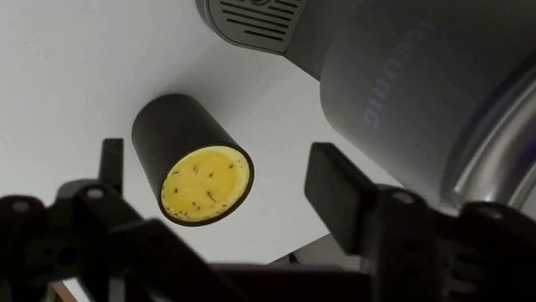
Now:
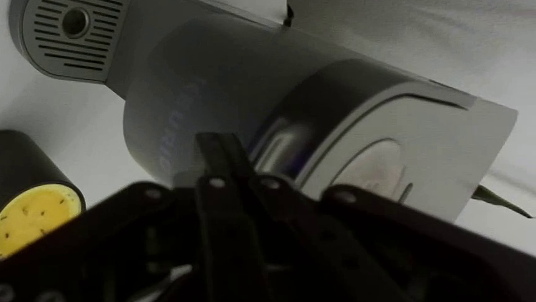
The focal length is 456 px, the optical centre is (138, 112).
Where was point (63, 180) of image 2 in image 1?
[234, 145]
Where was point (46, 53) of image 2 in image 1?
[228, 18]
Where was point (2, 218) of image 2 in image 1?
[174, 172]
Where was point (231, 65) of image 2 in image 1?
[472, 9]
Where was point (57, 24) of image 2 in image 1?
out of view
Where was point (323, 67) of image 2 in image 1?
out of view
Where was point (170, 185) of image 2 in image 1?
[373, 145]
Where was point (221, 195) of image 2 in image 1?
on the gripper
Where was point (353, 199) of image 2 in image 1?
on the gripper
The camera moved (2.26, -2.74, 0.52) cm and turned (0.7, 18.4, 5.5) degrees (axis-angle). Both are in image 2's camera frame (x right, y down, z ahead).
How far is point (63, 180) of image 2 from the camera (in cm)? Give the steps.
Same point in image 1: (234, 145)
Lens distortion: small
With the camera's turn undone = (234, 145) rotated by (-0.7, -18.4, -5.5) degrees = (89, 148)
Parallax in y = 148 - 180 = -32 px
Pixels from centre = 148 - 112 = 36 px
Depth = (focal length * move down - pixels from centre * move ahead) / parallax = (456 * (-2.74) - 36 * 0.52) / (-32) = (-1249.44 - 18.72) / (-32) = -1268.16 / (-32) = 39.6 cm
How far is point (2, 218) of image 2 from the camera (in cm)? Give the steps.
Same point in image 1: (174, 172)
Lens distortion: small
With the camera's turn undone = (174, 172) rotated by (-0.7, -18.4, -5.5) degrees = (32, 183)
Parallax in y = 183 - 218 = -35 px
Pixels from centre = 183 - 112 = 71 px
Depth = (focal length * move down - pixels from centre * move ahead) / parallax = (456 * (-2.74) - 71 * 0.52) / (-35) = (-1249.44 - 36.92) / (-35) = -1286.36 / (-35) = 36.8 cm
